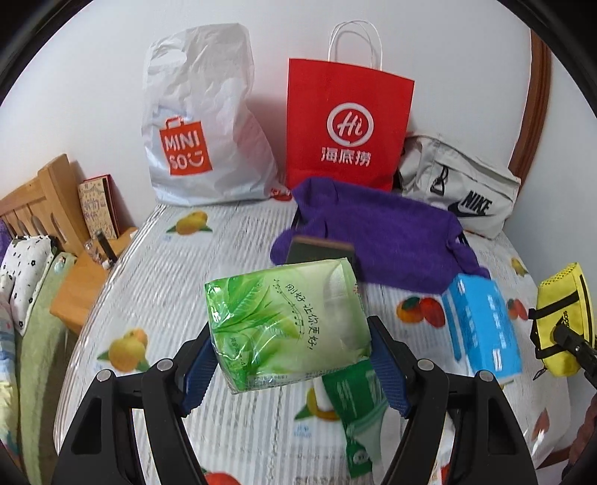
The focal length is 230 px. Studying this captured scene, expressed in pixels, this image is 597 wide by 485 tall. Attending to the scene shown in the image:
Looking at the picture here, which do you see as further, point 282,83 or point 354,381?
point 282,83

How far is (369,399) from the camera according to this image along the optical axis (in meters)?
0.17

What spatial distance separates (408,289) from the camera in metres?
0.30

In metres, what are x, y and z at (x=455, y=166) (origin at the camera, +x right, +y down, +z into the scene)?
(0.329, -0.190, 0.357)

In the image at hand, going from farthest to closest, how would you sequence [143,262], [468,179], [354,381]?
[468,179] > [143,262] > [354,381]

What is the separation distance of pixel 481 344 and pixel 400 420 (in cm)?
12.6

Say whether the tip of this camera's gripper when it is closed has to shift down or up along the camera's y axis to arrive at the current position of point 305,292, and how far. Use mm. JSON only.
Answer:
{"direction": "up", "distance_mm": 21}

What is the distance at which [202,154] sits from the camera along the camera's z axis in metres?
0.31

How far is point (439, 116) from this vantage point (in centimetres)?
40.8

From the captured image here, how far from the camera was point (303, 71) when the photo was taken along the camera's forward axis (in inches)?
11.29

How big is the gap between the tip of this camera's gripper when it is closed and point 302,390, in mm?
128

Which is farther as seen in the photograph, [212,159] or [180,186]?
[180,186]

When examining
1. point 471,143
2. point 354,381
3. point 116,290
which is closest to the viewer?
point 354,381

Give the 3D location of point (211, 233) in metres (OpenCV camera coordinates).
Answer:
(-0.138, -0.043, 0.360)

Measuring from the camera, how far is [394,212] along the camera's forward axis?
43.0 centimetres

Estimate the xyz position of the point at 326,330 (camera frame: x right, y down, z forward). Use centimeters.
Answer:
(1.3, 3.0, 9.3)

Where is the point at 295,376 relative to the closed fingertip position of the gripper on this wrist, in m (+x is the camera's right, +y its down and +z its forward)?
(0.001, 0.015, -0.042)

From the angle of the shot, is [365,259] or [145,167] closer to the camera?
[365,259]

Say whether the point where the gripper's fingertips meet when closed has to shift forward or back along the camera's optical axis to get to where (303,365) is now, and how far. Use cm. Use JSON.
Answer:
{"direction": "back", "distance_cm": 4.1}

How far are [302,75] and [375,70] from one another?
0.420 feet

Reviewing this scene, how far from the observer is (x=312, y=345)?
91mm

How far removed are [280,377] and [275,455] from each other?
0.15m

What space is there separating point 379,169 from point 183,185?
376mm

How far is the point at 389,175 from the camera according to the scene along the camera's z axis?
16.69 inches

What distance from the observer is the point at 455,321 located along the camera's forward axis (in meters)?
0.25

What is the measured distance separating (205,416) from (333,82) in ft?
1.63

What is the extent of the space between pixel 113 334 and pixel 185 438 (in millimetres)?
278
